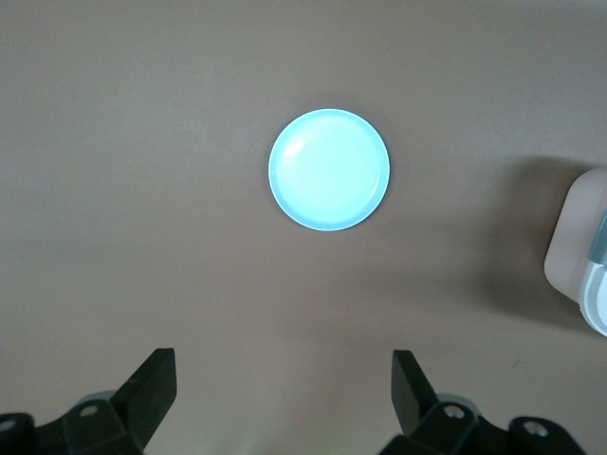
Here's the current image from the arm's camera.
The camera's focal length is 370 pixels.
In the depth comparison of the surface at <312, 369> and the surface at <358, 120>, the closer one is the surface at <358, 120>.
The direct distance between the surface at <358, 120> and the surface at <379, 144> works out to 4.8 cm.
The surface at <505, 251> sits 58.1 cm from the camera.
As far as I can tell, the surface at <425, 21> is 53.6 cm from the camera.
In camera coordinates, the surface at <31, 110> has a depth of 60.0 cm.
